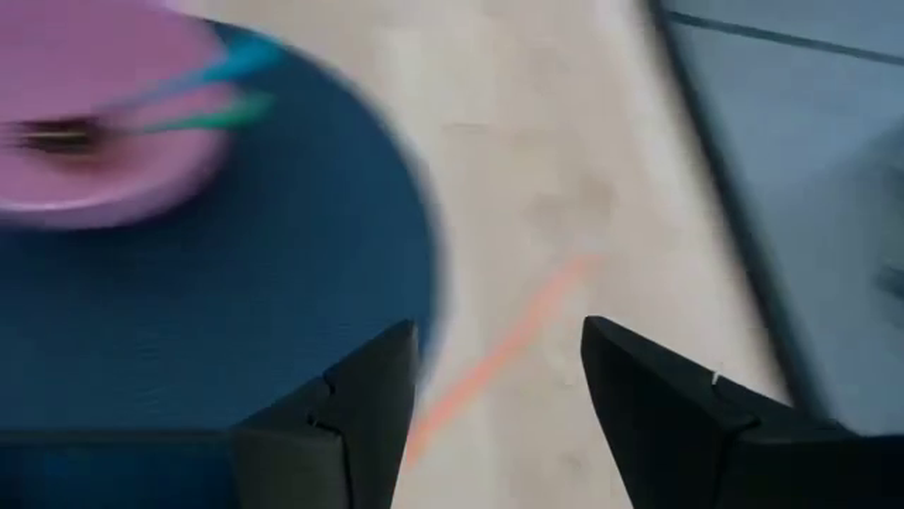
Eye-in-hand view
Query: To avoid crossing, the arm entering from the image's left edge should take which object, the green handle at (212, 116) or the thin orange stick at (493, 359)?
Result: the green handle
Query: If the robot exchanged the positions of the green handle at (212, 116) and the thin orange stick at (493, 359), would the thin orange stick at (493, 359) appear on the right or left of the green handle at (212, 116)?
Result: left
